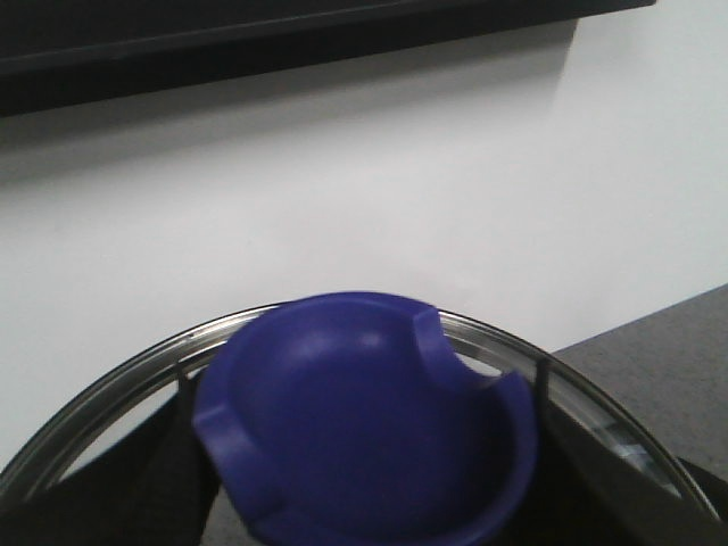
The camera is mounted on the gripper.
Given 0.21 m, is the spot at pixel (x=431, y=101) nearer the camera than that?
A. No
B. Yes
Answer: A
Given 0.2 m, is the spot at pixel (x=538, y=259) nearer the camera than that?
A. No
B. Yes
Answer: A
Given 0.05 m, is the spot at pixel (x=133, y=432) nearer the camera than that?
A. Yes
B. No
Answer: B
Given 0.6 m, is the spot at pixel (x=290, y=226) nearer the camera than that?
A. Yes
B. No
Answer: A
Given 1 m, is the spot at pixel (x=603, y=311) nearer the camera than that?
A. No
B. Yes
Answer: B
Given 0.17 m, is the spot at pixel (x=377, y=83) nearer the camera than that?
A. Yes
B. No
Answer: B
